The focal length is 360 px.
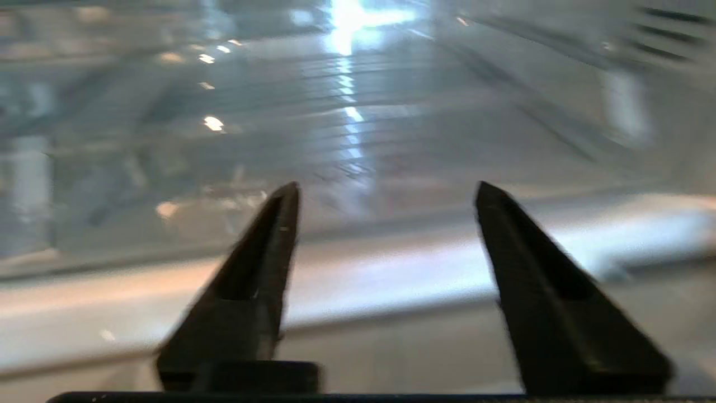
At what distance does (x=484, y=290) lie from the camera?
24.4 cm

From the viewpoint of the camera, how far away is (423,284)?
236 mm

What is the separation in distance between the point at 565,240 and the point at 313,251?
0.162 m

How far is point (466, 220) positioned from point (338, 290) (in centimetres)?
9.1

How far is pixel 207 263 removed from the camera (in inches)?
8.15

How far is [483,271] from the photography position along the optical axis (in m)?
0.237

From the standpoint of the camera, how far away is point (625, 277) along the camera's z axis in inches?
9.86

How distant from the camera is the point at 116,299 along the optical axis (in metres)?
0.209

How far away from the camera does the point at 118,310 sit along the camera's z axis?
0.697ft

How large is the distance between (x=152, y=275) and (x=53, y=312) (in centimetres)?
6.1

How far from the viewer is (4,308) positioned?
7.95 inches

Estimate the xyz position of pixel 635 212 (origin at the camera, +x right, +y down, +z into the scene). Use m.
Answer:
(0.181, 0.007, 0.237)

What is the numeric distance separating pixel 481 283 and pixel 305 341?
0.121 metres

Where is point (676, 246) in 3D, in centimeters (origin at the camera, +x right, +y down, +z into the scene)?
(21.7, 3.1, 24.6)

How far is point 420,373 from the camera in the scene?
0.202 meters

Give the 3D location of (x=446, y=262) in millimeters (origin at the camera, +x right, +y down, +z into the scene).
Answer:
(54, 39, 230)

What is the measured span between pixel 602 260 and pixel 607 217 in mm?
31

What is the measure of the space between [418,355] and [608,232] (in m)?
0.151
